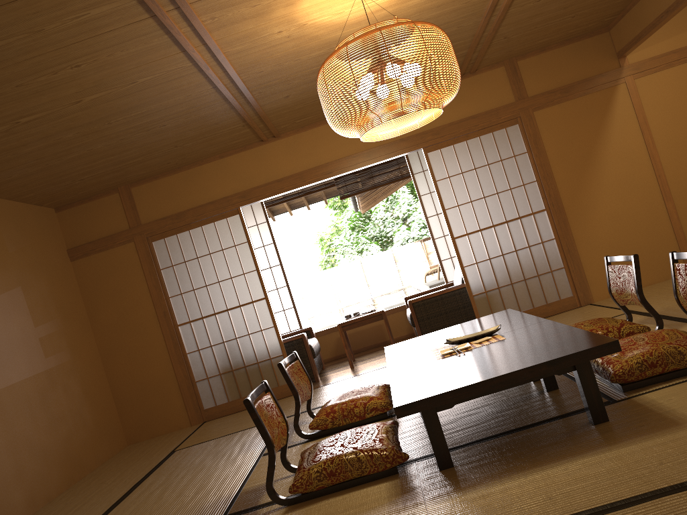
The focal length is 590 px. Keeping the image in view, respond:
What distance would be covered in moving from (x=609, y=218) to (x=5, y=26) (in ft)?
16.9

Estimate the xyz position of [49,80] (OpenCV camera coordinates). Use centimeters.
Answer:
(-164, -106, 332)

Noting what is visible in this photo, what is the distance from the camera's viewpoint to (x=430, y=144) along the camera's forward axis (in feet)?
19.1

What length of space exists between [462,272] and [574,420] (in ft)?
10.3

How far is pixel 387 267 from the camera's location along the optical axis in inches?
536

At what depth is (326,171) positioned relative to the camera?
5.85 meters

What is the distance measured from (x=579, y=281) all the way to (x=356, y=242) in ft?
40.3

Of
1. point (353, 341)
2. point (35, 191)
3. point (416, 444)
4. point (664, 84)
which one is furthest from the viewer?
point (353, 341)

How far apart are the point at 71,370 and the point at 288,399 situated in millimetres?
1992

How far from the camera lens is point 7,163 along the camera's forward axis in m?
4.37

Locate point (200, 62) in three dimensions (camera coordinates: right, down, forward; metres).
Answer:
(-0.87, -1.27, 3.64)

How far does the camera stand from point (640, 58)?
18.8 ft

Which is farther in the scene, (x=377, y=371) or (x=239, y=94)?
(x=377, y=371)

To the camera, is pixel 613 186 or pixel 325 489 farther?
pixel 613 186

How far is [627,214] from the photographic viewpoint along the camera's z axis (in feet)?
18.8

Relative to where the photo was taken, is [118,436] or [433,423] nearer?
[433,423]

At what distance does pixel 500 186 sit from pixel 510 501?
8.47m

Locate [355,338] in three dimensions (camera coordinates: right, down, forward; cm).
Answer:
(16, 87, 754)

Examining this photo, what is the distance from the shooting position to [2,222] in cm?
505

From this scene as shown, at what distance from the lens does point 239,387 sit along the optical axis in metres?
8.90

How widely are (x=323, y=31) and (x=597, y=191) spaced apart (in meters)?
3.32

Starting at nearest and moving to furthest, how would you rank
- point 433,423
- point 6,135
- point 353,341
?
point 433,423, point 6,135, point 353,341

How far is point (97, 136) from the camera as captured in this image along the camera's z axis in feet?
14.4
